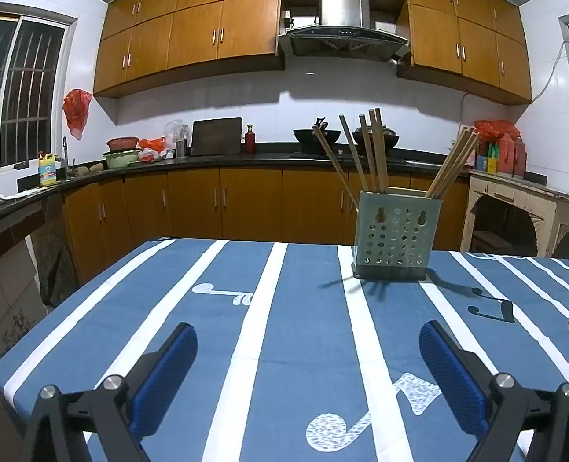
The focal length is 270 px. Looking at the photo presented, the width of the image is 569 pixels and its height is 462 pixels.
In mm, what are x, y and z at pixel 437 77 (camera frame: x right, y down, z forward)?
(1107, -1188, 1553)

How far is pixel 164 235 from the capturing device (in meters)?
1.767

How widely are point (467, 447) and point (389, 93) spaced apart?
222.6 centimetres

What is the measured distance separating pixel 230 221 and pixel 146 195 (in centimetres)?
65.0

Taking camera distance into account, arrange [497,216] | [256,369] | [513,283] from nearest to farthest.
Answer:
[256,369]
[513,283]
[497,216]

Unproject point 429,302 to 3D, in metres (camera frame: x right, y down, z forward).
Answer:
(0.214, 0.104, 0.350)

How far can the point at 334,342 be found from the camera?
0.280 m

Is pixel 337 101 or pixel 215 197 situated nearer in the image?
pixel 215 197

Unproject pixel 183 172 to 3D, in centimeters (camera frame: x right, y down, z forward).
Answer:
(-64.4, -37.5, 161.4)

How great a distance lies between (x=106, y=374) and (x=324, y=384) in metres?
0.228

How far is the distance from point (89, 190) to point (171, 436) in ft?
5.508

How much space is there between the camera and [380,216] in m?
0.395

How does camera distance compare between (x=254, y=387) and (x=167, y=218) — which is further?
(x=167, y=218)

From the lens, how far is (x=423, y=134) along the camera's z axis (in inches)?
73.75

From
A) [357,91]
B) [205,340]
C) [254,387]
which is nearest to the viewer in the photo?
[254,387]

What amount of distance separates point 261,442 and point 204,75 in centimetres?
236.0

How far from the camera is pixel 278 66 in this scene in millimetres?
1783

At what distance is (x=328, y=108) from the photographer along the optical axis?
1928 millimetres

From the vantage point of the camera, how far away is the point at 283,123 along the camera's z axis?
2003 millimetres

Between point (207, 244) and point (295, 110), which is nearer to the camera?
point (207, 244)

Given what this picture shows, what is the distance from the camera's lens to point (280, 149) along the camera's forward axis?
2.052m

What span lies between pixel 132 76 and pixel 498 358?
2.495 meters

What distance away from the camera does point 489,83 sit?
1337 mm
